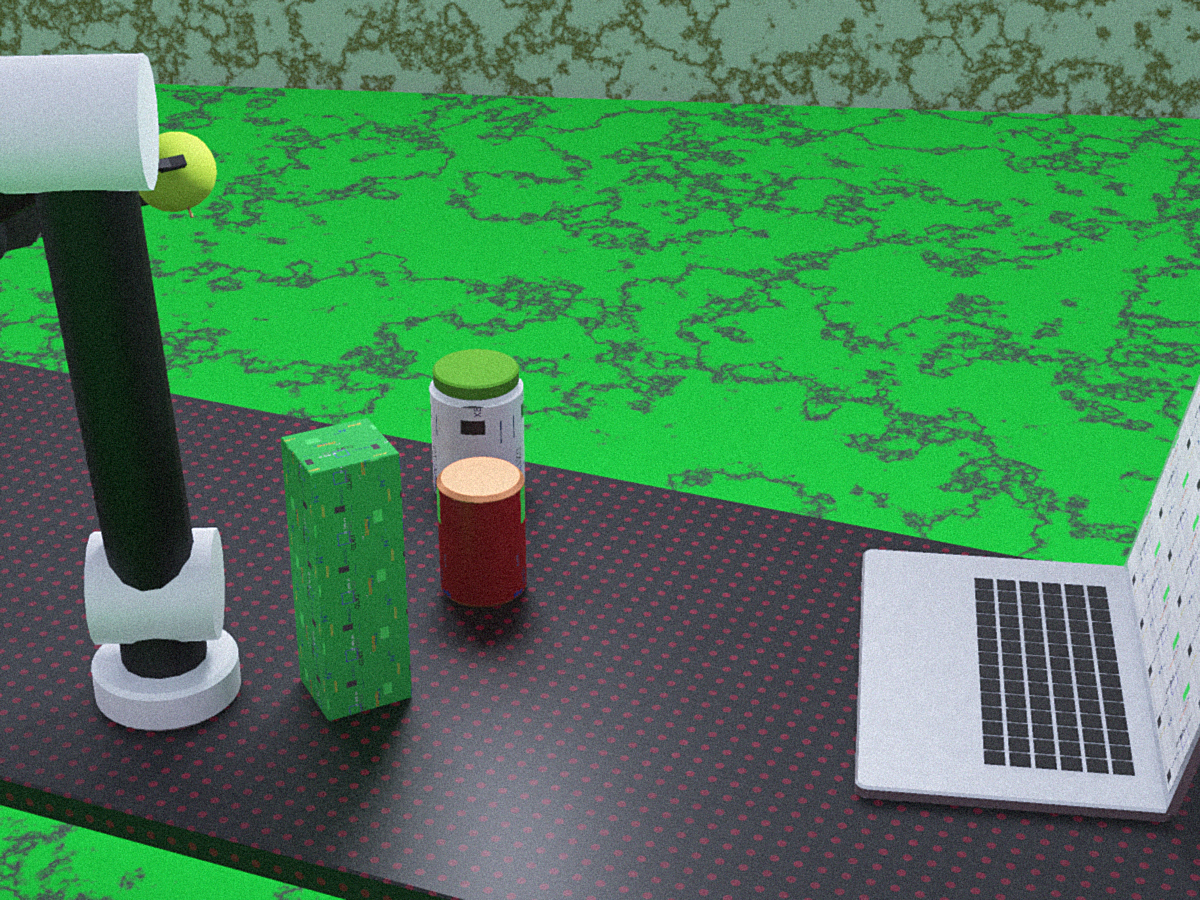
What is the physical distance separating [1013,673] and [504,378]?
0.52 meters

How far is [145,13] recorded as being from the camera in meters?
5.00

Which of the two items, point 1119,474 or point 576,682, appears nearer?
point 576,682

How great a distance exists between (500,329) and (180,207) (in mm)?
2101

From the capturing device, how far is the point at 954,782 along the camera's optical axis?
1.55 meters

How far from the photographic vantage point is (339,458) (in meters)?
1.55

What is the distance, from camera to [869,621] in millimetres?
1736

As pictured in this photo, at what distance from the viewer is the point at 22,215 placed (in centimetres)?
166.5

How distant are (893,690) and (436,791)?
372 mm

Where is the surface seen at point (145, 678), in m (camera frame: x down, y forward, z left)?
(0.178, 1.623, 0.353)

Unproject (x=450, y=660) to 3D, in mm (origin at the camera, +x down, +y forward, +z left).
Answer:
(172, 1707, 122)

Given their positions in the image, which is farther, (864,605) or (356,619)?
(864,605)

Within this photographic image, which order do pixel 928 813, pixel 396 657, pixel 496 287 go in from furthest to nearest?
pixel 496 287 → pixel 396 657 → pixel 928 813

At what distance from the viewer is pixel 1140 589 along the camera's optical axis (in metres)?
1.74

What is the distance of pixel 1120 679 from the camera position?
1.66m

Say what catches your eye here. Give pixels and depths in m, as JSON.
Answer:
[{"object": "laptop", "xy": [1040, 670], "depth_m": 1.672}, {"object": "box", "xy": [348, 566], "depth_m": 1.577}]

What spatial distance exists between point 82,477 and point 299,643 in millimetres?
420

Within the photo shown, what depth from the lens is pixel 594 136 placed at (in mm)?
4760
